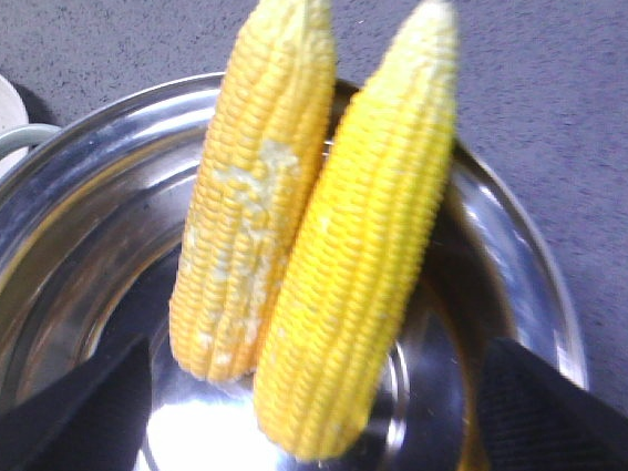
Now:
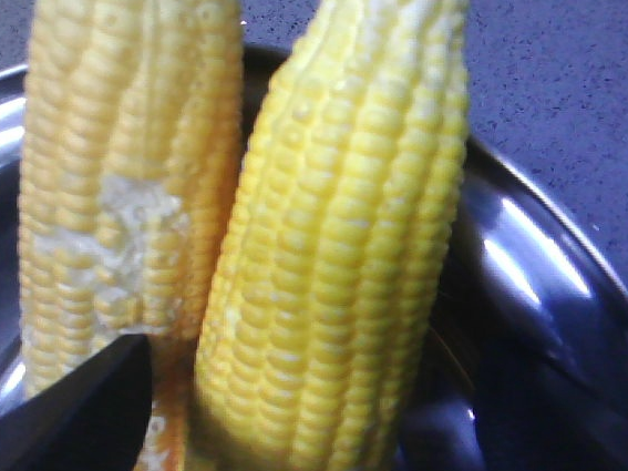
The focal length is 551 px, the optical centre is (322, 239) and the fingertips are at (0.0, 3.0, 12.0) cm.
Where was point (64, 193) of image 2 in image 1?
[240, 147]
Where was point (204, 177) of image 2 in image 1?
[310, 148]
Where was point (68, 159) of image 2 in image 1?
[245, 128]
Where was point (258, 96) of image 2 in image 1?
[340, 108]
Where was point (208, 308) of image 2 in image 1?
[304, 223]
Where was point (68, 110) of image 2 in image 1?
[250, 103]
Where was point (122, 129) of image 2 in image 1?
[276, 115]
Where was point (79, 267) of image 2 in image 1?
[239, 190]
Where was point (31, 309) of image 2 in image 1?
[203, 215]
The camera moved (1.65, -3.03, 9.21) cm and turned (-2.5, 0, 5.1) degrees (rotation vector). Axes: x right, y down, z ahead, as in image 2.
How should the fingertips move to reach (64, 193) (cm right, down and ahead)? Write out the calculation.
Same point in image 1: (240, 147)
Lens distortion: small
Without the rotation = (240, 147) rotated by (2.5, 0, -5.1) degrees = (230, 130)
Disparity in x = 230 - 64 = 166 px
Pixels from centre = 230 - 322 = -92 px
Depth = (focal length × move right - pixels from centre × move ahead) / disparity = (551 × 1.65 - (-92) × 9.21) / 166 = (909.15 - (-847.32)) / 166 = 1756.47 / 166 = 10.6 cm
Right of the camera = (x - centre x) × depth / focal length = (64 - 322) × 10.6 / 551 = -5.0 cm
Down from the camera = (y - centre y) × depth / focal length = (193 - 239) × 10.6 / 551 = -0.9 cm
From the fingertips = (right, down, depth) - fingertips = (-5.0, -0.9, 10.6) - (0.0, 3.0, 12.0) = (-5.0, -3.9, -1.4) cm
Between the fingers? no
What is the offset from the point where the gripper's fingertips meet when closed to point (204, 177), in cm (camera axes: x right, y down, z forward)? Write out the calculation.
Same point in image 1: (310, 148)
Lens distortion: small
Without the rotation = (310, 148) rotated by (2.5, 0, -5.1) degrees = (301, 125)
Disparity in x = 301 - 204 = 97 px
Pixels from centre = 301 - 322 = -21 px
Depth = (focal length × move right - pixels from centre × move ahead) / disparity = (551 × 1.65 - (-21) × 9.21) / 97 = (909.15 - (-193.41)) / 97 = 1102.56 / 97 = 11.4 cm
Right of the camera = (x - centre x) × depth / focal length = (204 - 322) × 11.4 / 551 = -2.4 cm
Down from the camera = (y - centre y) × depth / focal length = (177 - 239) × 11.4 / 551 = -1.3 cm
From the fingertips = (right, down, depth) - fingertips = (-2.4, -1.3, 11.4) - (0.0, 3.0, 12.0) = (-2.4, -4.3, -0.6) cm
Between the fingers? no
